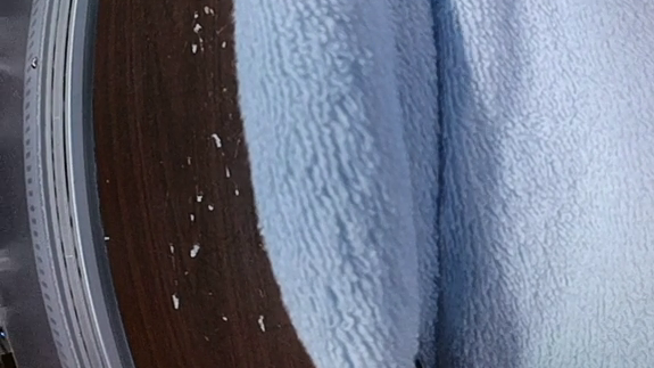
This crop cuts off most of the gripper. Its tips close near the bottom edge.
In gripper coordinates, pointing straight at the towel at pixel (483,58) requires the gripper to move up.
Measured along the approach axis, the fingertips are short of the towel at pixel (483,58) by 0.7 inches.
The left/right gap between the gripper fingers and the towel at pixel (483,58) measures 0.9 inches to the right.
